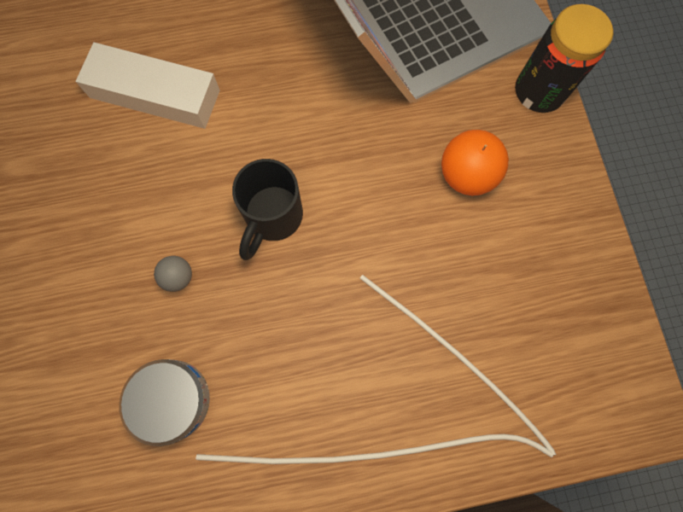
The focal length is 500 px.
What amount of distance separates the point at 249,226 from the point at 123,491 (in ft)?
0.99

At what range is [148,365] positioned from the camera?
0.52 metres

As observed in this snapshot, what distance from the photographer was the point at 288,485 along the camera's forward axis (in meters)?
0.52

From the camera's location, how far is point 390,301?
0.56 meters

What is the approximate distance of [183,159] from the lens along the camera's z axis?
60.6cm

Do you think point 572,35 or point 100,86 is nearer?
point 572,35

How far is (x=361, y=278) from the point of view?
570 mm

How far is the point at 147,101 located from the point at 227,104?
9.3cm

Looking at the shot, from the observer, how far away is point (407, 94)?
0.59 meters

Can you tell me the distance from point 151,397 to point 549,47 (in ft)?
1.80

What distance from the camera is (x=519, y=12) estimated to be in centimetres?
64.7

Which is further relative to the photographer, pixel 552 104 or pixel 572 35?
pixel 552 104

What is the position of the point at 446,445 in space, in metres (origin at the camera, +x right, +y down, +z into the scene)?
(0.111, 0.199, 0.529)

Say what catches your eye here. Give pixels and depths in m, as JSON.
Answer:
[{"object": "jar", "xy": [563, 57], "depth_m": 0.527}, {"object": "mug", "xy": [266, 199], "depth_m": 0.592}, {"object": "can", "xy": [164, 402], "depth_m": 0.507}, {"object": "block", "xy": [148, 84], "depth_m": 0.589}]

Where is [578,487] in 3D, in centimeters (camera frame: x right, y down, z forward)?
(64.3, 62.9, 136.7)

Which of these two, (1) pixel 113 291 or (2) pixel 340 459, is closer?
(2) pixel 340 459

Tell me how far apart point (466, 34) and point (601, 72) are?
1.29 m

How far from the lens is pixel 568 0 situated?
1731 mm
